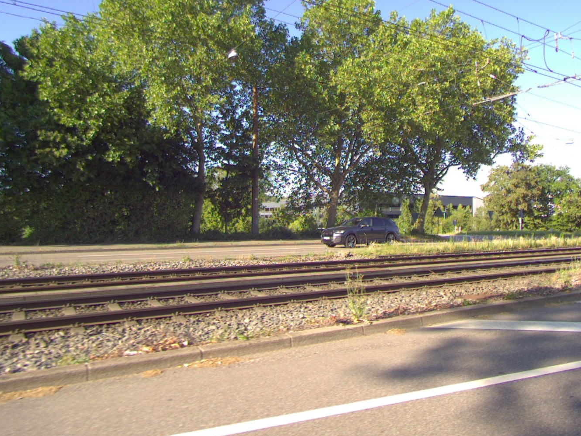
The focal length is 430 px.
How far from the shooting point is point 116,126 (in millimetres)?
24292

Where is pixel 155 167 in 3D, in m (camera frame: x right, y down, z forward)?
(-8.78, -3.14, 28.16)

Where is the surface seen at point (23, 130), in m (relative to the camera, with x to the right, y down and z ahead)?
(-14.16, -4.44, 22.83)

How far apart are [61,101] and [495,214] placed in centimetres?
6932

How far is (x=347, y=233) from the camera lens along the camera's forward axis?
2395cm

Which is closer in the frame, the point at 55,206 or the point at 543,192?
the point at 55,206

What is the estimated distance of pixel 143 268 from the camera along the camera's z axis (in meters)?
10.8

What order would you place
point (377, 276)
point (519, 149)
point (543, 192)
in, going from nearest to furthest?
1. point (377, 276)
2. point (519, 149)
3. point (543, 192)

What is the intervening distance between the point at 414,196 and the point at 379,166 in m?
8.99

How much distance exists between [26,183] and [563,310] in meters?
25.0

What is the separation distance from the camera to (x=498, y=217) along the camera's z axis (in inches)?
2862

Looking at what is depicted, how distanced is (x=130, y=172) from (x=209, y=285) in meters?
19.5

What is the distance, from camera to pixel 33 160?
22.4 meters

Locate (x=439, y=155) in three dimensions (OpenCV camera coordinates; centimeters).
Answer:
(1449, -585, 4200)

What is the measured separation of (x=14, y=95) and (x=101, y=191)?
8517 mm

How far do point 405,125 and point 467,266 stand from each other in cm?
1762

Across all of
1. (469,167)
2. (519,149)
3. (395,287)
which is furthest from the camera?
(469,167)

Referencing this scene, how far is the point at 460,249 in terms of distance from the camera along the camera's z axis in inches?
711

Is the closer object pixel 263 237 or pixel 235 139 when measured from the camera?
pixel 263 237

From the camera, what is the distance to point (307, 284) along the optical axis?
30.3 ft

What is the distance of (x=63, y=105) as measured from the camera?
22.8m

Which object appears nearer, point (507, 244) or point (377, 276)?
point (377, 276)

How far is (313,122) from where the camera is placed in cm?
2812
